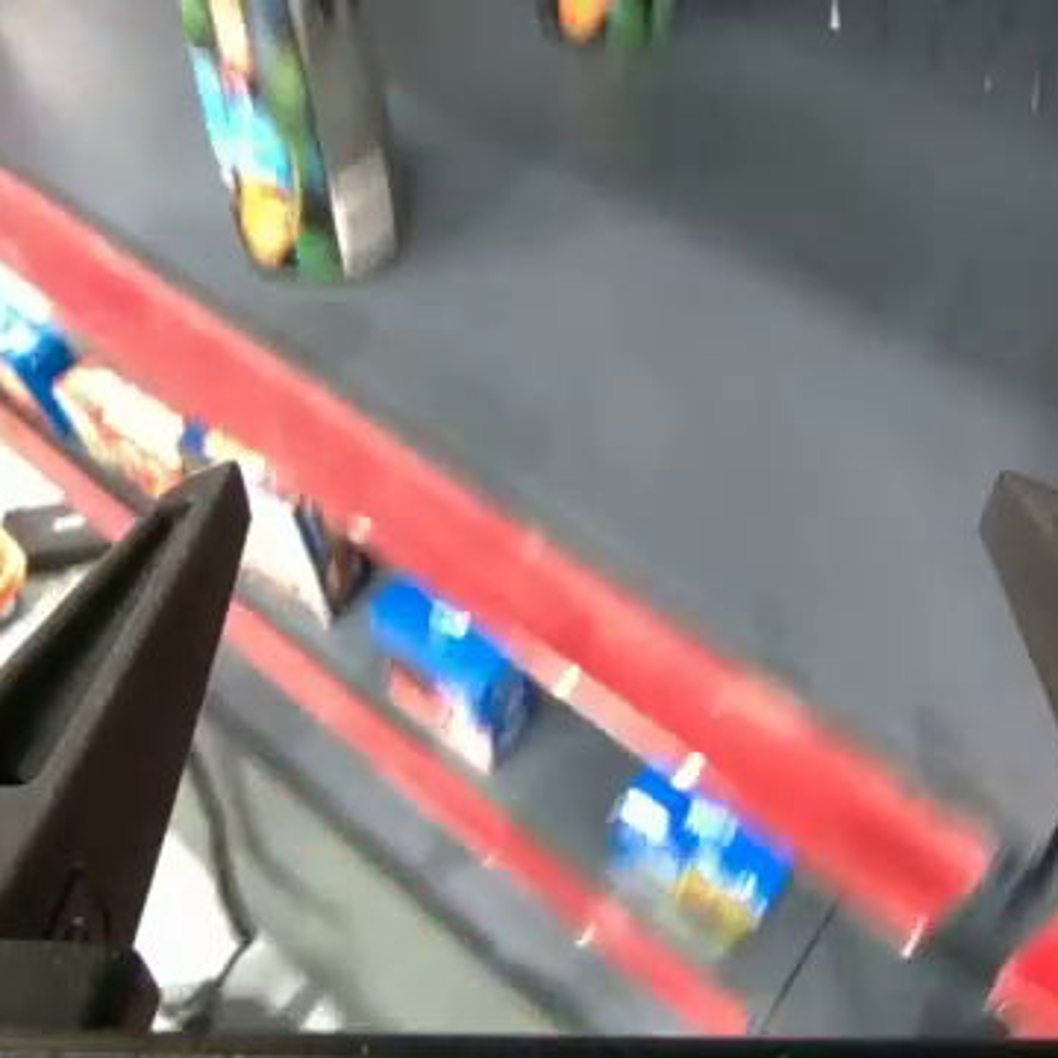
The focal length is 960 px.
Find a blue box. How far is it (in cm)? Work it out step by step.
Position in the image: (462, 692)
Edges: (373, 599), (512, 738)
Span in pixels = √((512 − 373)² + (738 − 599)²) = 197 px
True span ≈ 12.0 cm
Depth = focal length × true span ÷ span in pixels = 960 × 12.0 ÷ 197 = 58.5 cm
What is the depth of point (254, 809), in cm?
103.3
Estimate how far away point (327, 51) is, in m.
0.30
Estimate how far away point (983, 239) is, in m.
0.36
